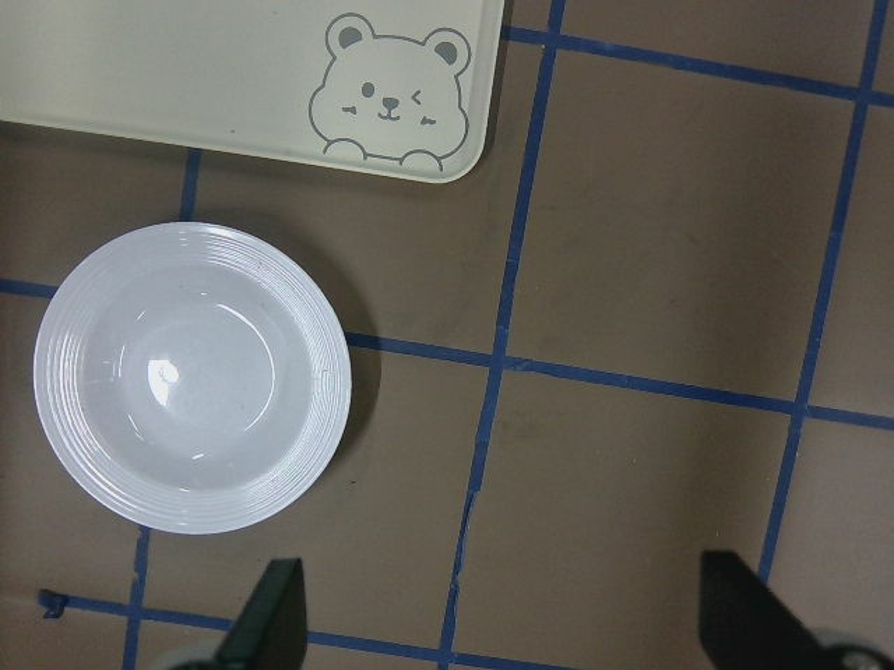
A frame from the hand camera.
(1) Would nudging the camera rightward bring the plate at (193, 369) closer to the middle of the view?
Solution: no
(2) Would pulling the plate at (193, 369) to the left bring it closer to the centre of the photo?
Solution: no
